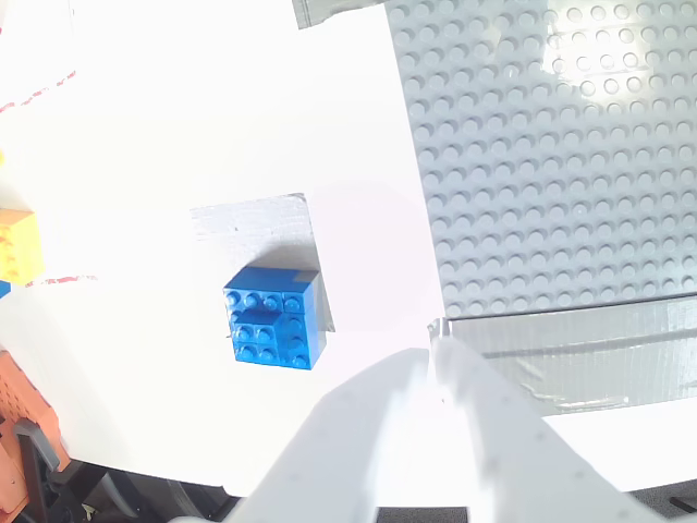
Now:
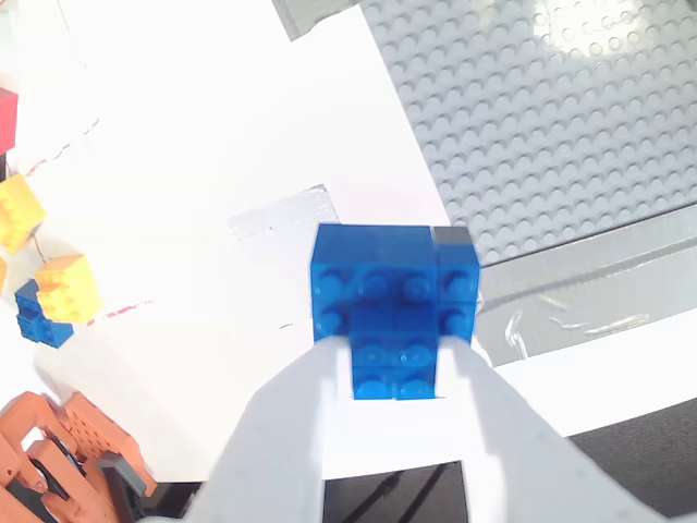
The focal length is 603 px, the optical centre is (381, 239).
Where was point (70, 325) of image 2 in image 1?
[7, 283]
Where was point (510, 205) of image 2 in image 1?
[507, 258]
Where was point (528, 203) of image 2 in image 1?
[527, 259]
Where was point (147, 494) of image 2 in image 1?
[59, 469]
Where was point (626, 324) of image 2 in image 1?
[602, 404]
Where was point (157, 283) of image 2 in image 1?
[103, 260]
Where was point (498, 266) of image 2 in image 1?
[479, 320]
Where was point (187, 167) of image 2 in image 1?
[158, 142]
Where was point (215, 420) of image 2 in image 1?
[140, 413]
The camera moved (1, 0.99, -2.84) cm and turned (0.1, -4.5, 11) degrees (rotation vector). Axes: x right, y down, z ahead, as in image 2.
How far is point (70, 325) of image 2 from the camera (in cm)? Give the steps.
Same point in image 1: (7, 283)
Lens distortion: too large to triangulate
Depth by eye ≈ 31.5 cm
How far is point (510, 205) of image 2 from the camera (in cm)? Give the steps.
Same point in image 1: (507, 258)
Lens distortion: small
Corrected for the turn = (507, 258) rotated by (-0.1, 4.5, -11) degrees = (559, 230)
Disparity in x = 559 - 510 = 49 px
Pixels from centre = 559 - 381 = 178 px
Depth = (focal length × move right - pixels from centre × move ahead) / disparity = (603 × 1 - 178 × (-2.84)) / 49 = (603 - (-505.52)) / 49 = 1108.52 / 49 = 22.6 cm
